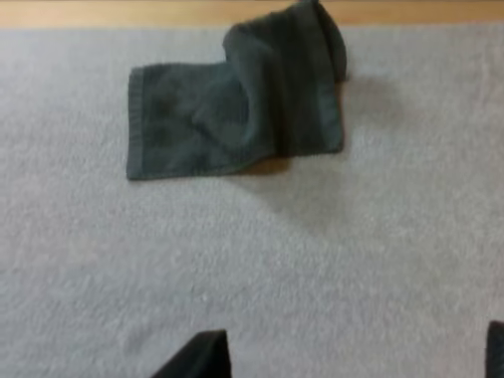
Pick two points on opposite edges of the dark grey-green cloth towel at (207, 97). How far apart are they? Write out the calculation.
Actual size ≈ 21.6 cm
Endpoints: (128, 113), (344, 70)
Apparent size = sqrt((344 - 128)^2 + (113 - 70)^2) = 220 px
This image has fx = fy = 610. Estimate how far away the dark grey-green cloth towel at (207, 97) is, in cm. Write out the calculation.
Distance = focal length * actual size / apparent size = 610 * 21.6 / 220 = 59.9 cm
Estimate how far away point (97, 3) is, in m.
0.709
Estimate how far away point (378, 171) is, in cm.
54.0
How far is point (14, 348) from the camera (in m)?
0.464
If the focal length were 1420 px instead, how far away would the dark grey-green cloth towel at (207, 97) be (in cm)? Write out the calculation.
Distance = focal length * actual size / apparent size = 1420 * 21.6 / 220 = 139.4 cm
